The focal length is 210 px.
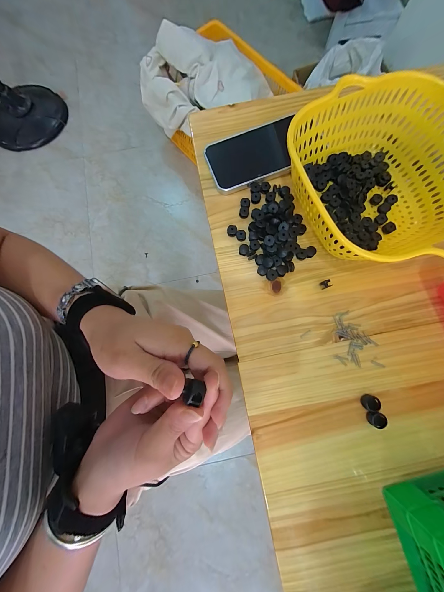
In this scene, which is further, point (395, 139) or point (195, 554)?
point (195, 554)

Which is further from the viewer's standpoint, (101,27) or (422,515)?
(101,27)

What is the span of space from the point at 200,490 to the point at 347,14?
2.422 metres

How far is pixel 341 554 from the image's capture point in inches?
8.66

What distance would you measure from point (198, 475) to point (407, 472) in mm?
928

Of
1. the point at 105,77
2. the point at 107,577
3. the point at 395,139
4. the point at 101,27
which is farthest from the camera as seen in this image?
the point at 101,27

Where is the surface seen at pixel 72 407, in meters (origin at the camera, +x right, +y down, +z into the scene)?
(-0.150, 0.111, 0.212)

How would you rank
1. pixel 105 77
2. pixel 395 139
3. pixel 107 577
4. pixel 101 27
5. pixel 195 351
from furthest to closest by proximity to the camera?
1. pixel 101 27
2. pixel 105 77
3. pixel 107 577
4. pixel 395 139
5. pixel 195 351

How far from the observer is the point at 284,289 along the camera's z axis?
0.276m

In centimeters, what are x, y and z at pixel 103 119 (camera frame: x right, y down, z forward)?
(-71.7, -106.5, 128.3)

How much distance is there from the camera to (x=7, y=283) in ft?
0.709

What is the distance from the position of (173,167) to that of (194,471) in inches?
59.61

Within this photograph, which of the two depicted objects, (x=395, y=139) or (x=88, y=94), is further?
(x=88, y=94)

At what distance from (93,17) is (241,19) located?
1.068m

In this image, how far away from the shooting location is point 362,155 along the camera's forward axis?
0.951 ft

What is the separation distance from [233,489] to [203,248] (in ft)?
3.493

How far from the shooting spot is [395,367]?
0.835 ft

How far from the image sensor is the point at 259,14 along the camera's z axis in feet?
4.511

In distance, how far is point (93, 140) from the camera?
122.5 cm

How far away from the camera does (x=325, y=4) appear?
3.934ft

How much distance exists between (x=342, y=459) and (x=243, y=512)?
0.933 m

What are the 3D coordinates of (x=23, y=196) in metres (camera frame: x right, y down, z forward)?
(-1.141, -0.573, 1.218)

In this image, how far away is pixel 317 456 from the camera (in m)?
0.237
